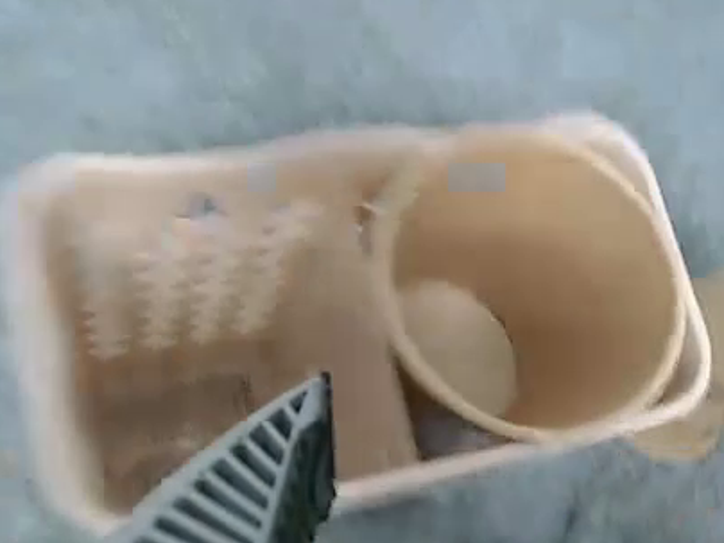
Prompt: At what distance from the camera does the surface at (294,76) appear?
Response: About 36.7 cm.

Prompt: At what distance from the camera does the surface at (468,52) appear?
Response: About 40.5 cm.

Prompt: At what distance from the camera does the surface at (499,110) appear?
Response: About 40.2 cm.

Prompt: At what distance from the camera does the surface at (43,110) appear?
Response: About 33.1 cm.

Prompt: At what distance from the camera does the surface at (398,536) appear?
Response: About 30.8 cm.

